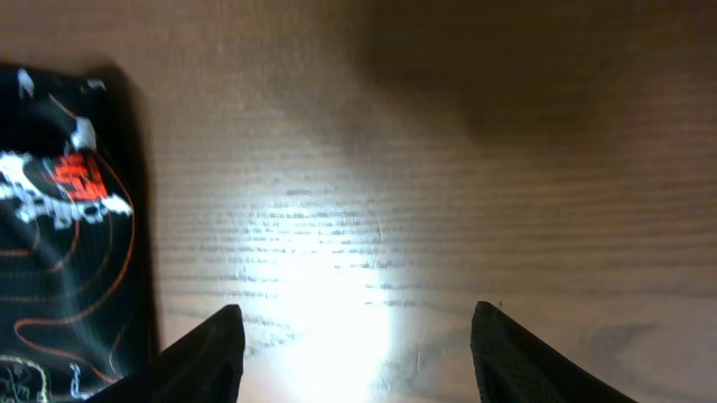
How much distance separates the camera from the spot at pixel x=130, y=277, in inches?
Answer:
6.3 in.
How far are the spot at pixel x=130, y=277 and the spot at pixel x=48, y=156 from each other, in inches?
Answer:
2.4 in.
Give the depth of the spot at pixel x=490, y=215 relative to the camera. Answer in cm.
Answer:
15.9 cm.
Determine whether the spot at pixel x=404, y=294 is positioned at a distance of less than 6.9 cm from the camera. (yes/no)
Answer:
No.
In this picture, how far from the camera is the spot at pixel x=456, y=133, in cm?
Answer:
14.9 cm.
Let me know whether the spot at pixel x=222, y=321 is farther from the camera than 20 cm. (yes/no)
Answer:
No.
